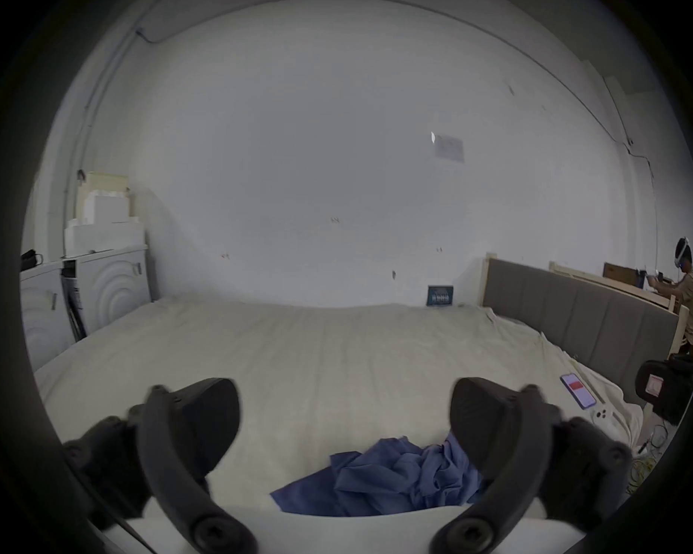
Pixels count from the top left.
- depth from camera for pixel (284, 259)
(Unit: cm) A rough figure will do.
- 113 centimeters
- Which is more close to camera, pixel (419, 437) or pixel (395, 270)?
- Pixel (419, 437)
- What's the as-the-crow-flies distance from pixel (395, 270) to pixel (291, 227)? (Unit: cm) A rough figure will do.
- 62 centimeters
